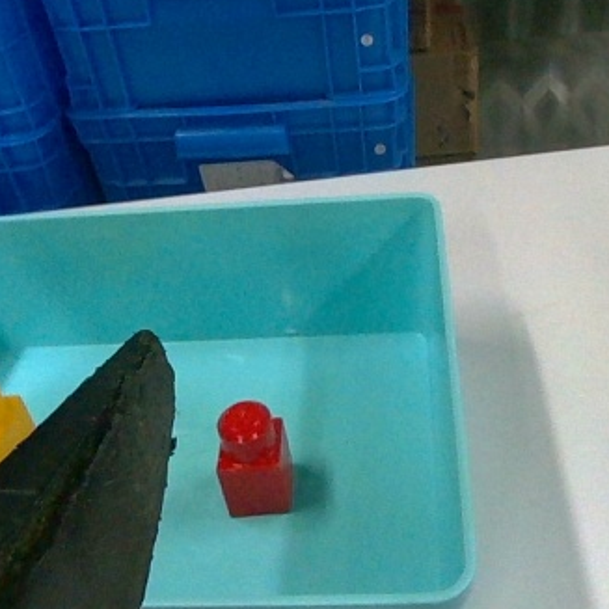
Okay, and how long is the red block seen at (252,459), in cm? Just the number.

5.6

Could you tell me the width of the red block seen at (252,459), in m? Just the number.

0.036

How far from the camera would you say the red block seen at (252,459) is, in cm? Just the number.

36.0

